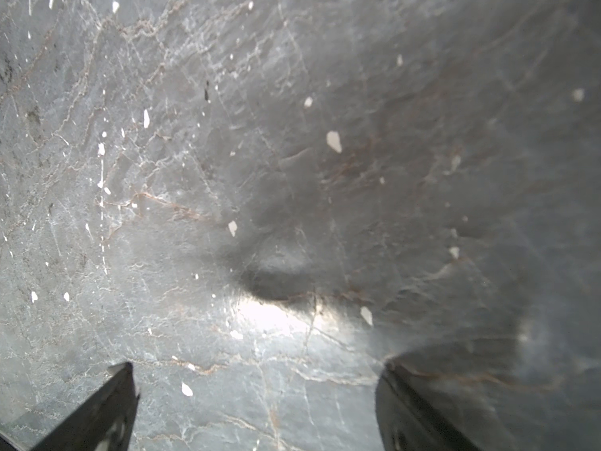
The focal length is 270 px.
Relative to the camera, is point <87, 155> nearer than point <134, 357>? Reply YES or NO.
YES.
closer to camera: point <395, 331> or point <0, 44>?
That would be point <395, 331>.
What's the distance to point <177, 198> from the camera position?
5 inches, roughly.
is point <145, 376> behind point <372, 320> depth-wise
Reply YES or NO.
YES.
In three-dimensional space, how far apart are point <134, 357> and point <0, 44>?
They're about 8 inches apart.
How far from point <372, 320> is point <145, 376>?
roughly 6 inches
